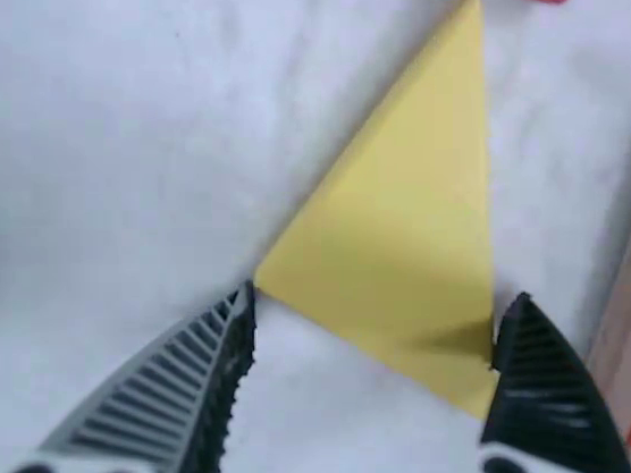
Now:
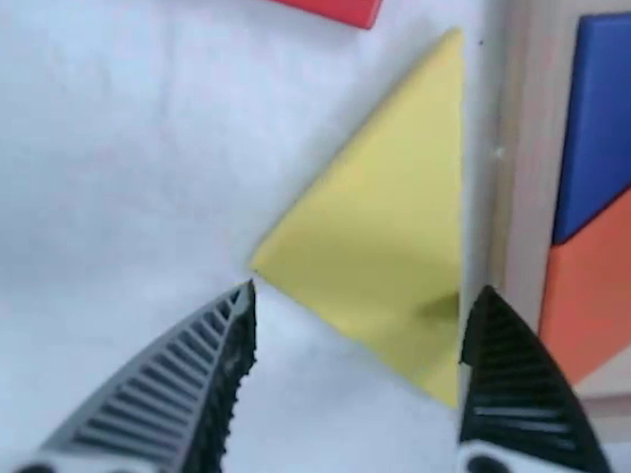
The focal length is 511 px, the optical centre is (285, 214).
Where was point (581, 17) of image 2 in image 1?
out of view
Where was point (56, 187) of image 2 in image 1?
[134, 147]
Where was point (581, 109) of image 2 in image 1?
out of view
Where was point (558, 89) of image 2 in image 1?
out of view
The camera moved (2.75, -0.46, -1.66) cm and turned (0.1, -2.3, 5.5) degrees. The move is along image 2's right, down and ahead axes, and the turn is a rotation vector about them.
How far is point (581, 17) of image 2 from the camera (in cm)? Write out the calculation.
Same point in image 1: out of view, so can't triangulate
Depth by eye ≈ 10.5 cm
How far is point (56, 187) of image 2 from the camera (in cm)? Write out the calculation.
Same point in image 1: (134, 147)
Lens distortion: small
Corrected for the turn = (134, 147) rotated by (-0.1, 2.3, -5.5) degrees = (150, 162)
Disparity in x = 150 - 56 = 94 px
Pixels from centre = 150 - 285 = -135 px
Depth = (focal length · move right - pixels from centre · move ahead) / disparity = (511 · 2.75 - (-135) · (-1.66)) / 94 = (1405.25 - 224.1) / 94 = 1181.15 / 94 = 12.6 cm
